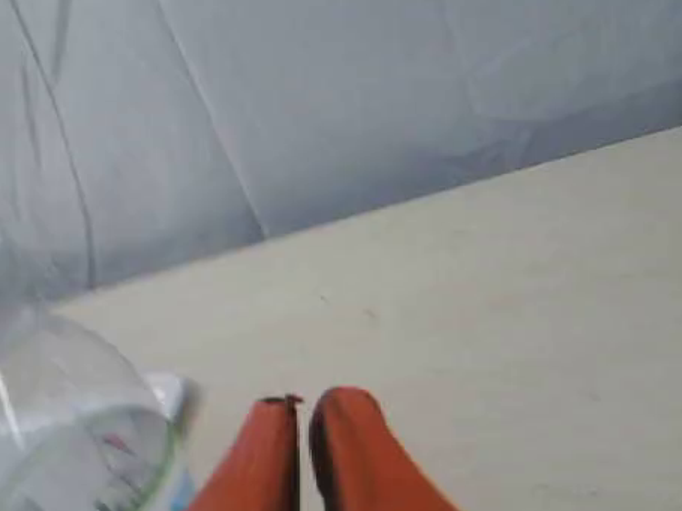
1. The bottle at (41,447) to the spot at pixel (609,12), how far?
About 0.581 m.
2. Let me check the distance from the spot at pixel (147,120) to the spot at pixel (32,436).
About 0.539 m.
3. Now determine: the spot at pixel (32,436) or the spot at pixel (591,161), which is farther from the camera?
The spot at pixel (591,161).
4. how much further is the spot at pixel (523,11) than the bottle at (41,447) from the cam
About 0.414 m.
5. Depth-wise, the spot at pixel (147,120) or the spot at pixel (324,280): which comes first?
The spot at pixel (324,280).
